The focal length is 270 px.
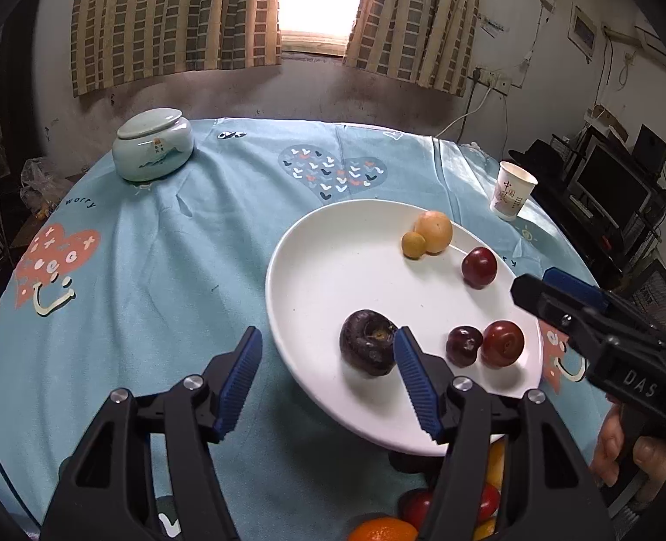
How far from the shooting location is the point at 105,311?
173mm

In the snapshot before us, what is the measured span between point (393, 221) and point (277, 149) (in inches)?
9.07

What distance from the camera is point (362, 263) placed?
25.7 cm

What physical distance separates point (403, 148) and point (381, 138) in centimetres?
5.0

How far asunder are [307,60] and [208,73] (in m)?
0.364

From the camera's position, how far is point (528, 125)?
923 millimetres

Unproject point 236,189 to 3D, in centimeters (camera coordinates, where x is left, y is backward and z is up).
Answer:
(11.9, -30.7, 10.0)

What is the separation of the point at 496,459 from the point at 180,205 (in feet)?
1.307

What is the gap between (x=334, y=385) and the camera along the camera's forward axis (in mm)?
169

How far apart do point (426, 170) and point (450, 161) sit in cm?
9.9

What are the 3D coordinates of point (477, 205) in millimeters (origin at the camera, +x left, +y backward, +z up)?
(-240, -389, 106)

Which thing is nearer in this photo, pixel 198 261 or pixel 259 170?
pixel 198 261

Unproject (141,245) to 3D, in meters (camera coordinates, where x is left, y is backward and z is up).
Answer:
(0.202, -0.230, 0.025)

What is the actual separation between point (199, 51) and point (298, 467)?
944 millimetres

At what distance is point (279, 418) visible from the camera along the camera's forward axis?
0.159m

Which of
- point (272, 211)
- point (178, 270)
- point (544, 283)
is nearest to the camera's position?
point (544, 283)

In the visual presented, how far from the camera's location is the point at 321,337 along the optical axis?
0.197 meters

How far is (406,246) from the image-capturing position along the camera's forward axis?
0.875 feet

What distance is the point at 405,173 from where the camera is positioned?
398 mm

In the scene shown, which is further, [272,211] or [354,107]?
[354,107]

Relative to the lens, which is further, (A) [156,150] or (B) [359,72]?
(B) [359,72]

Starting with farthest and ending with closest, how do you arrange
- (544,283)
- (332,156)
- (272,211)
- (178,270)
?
(332,156) → (272,211) → (178,270) → (544,283)

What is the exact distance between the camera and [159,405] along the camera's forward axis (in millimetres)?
67
